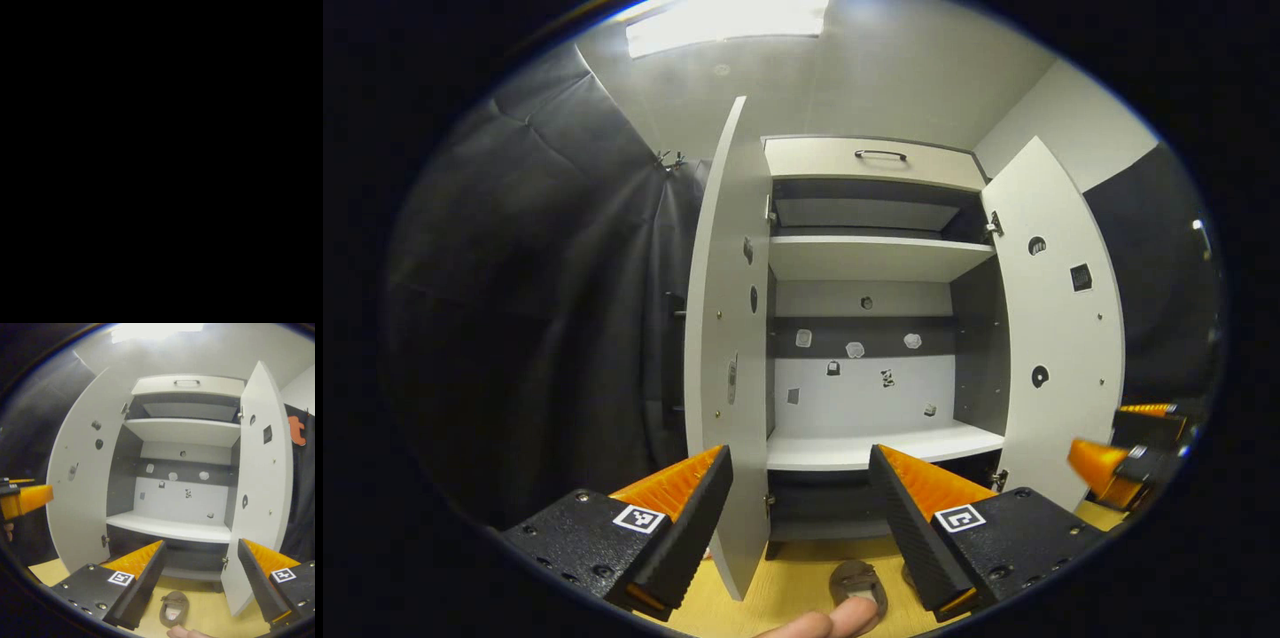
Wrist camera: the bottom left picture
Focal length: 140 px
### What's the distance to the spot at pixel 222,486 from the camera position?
64.2 centimetres.

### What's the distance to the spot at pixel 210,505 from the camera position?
65.2 centimetres.

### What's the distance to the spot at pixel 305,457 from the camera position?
51.7 centimetres.

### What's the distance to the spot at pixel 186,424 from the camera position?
49.9 centimetres.

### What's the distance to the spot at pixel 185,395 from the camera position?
49.5 centimetres.

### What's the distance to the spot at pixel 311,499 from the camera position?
48.4 centimetres.

